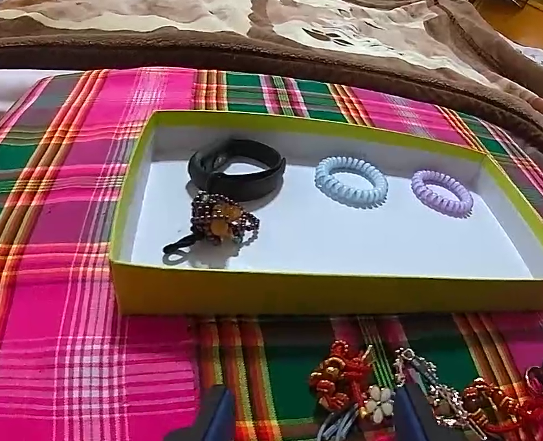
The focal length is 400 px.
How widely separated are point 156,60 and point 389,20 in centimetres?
117.1

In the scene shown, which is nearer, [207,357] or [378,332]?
[207,357]

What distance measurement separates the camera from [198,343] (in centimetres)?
17.1

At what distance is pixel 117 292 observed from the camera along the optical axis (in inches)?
6.49

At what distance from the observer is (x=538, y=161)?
63.6cm

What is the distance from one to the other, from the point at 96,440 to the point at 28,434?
0.031 m

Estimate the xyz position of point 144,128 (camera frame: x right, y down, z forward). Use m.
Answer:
(-0.082, -0.061, 0.245)

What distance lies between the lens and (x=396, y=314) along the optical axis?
0.665 feet

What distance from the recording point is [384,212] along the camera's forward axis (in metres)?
0.266

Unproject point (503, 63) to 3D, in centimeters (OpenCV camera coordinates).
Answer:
(72.6, -55.3, 107.5)

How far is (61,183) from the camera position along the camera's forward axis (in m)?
0.242

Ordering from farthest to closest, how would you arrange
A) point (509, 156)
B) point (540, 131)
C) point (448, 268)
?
point (540, 131) → point (509, 156) → point (448, 268)

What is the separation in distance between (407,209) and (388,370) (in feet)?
0.444

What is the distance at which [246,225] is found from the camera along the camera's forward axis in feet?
0.741

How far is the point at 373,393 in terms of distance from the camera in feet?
0.485

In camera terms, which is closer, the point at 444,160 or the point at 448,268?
the point at 448,268

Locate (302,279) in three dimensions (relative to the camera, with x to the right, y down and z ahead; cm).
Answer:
(1.3, 2.5, 16.9)

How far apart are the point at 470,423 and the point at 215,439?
0.130 m

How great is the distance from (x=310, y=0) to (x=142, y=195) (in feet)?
4.607

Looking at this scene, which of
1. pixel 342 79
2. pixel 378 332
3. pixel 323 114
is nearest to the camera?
pixel 378 332

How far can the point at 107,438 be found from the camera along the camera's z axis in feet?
0.426

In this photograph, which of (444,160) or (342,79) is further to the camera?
(342,79)

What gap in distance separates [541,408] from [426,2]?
185.1 cm
